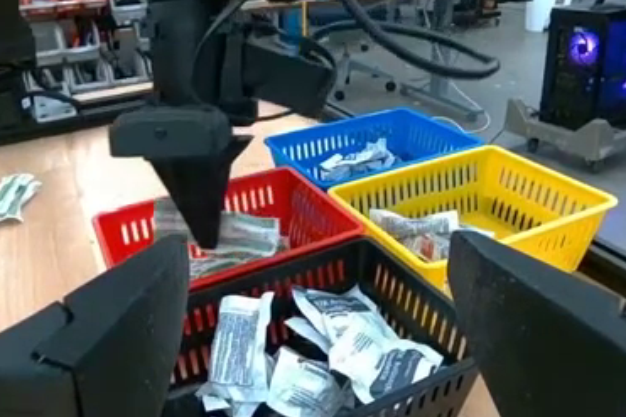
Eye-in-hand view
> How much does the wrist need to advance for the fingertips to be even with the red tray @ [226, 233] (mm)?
232 mm
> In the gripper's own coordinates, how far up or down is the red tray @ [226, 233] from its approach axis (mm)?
down: 118 mm
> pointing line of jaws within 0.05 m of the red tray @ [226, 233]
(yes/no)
no
